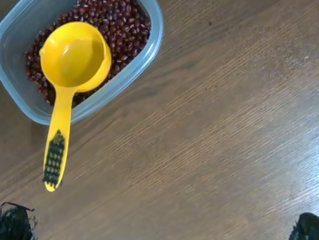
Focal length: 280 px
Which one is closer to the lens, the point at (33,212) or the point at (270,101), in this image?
The point at (270,101)

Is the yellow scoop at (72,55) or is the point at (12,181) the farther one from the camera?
The point at (12,181)

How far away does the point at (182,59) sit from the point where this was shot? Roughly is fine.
Approx. 309 mm

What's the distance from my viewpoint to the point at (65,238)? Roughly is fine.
Approx. 353 mm

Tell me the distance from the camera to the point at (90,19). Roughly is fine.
Approx. 289 mm

